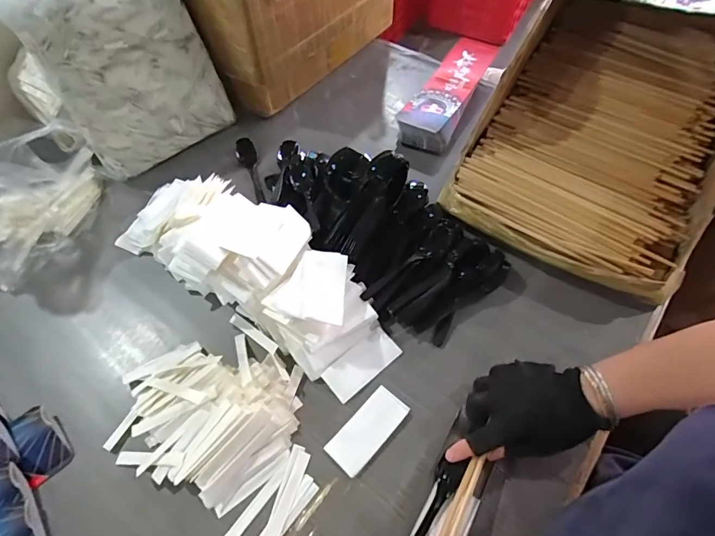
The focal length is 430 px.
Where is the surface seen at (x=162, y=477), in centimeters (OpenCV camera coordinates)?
(-20.1, 21.6, 43.8)

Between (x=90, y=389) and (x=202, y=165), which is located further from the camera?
(x=202, y=165)

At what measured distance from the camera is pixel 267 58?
69.9cm

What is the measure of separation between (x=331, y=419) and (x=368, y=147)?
1.474 feet

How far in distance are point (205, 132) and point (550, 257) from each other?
581mm

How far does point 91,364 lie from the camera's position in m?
0.539

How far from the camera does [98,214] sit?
661 millimetres

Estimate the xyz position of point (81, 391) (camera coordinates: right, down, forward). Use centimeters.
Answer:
(-33.6, 15.0, 51.8)

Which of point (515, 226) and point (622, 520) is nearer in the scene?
point (622, 520)

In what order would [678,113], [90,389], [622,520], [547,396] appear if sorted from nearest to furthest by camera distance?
[622,520] → [547,396] → [90,389] → [678,113]

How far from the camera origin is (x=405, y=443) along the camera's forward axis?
46.5 centimetres

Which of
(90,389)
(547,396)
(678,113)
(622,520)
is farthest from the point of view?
(678,113)

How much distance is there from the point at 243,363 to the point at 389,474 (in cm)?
20.2

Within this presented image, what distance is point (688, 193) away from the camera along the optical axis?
0.598m

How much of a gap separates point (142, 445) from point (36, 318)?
0.247 meters

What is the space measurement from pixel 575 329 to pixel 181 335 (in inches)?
19.98

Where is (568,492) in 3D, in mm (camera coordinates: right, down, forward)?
(216, 230, 436)

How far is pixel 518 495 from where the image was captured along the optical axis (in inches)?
17.23

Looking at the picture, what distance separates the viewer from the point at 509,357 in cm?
51.7

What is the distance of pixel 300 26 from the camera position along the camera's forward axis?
2.363ft

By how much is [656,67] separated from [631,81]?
42 millimetres

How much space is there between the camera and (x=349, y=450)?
1.514ft

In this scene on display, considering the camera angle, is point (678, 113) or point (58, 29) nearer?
point (58, 29)
